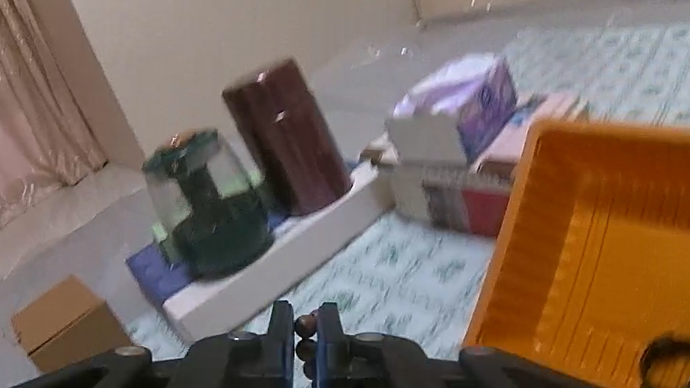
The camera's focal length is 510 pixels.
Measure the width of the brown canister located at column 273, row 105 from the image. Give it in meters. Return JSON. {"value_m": 0.105}
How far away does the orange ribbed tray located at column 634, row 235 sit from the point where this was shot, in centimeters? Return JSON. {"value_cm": 36.3}
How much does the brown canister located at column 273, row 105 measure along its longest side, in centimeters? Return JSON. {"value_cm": 19.7}
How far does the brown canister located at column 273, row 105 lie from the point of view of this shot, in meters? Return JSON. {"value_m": 0.641}
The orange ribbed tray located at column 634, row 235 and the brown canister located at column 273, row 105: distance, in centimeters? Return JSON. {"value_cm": 44.5}
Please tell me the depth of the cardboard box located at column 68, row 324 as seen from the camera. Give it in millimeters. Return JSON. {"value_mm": 548}
